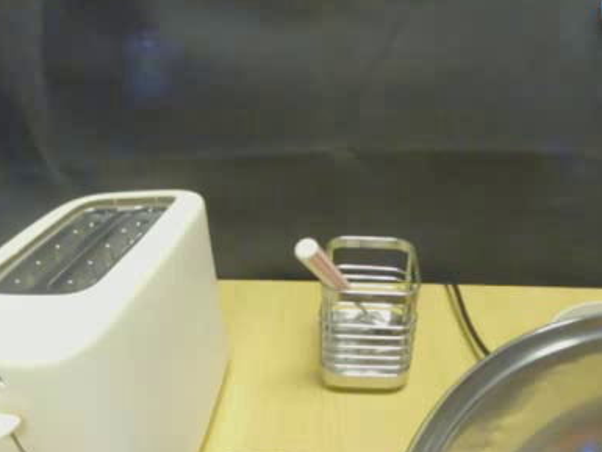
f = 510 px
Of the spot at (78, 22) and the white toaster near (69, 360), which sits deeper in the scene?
the spot at (78, 22)

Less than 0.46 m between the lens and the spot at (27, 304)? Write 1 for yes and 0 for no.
1

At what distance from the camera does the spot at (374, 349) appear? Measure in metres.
0.393 m

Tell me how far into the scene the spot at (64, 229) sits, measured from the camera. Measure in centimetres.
33.9 cm

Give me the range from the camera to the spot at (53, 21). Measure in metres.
0.486 m

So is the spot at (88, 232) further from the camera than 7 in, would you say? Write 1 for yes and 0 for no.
1

